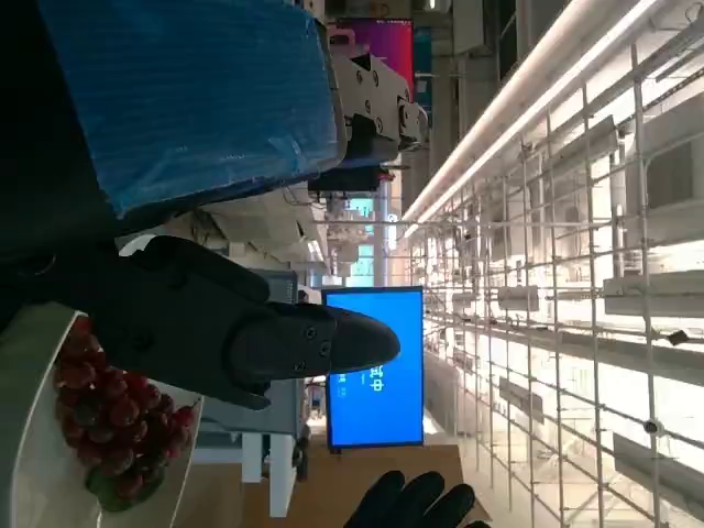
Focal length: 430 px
Depth-wise, pixel (x=142, y=460) or pixel (x=387, y=388): which comes first?
pixel (x=142, y=460)
Tell me the distance from the camera to the grapes at (x=114, y=418).
~0.297 meters
From the camera's viewpoint, is pixel (x=410, y=394) closer in than pixel (x=167, y=450)?
nope
Distance of pixel (x=31, y=321) from the lens?
~0.238 meters
Depth to pixel (x=372, y=405), please.
~1.420 meters
Pixel (x=43, y=422) is how far from the camera?
~0.268 meters
